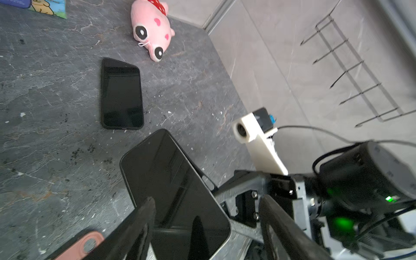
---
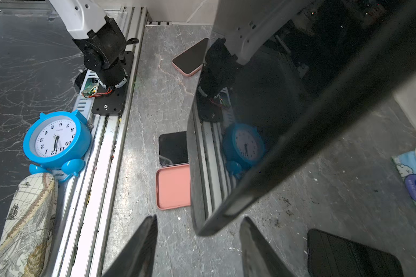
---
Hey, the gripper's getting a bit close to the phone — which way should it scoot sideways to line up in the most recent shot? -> right
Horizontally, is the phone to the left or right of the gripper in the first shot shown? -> left
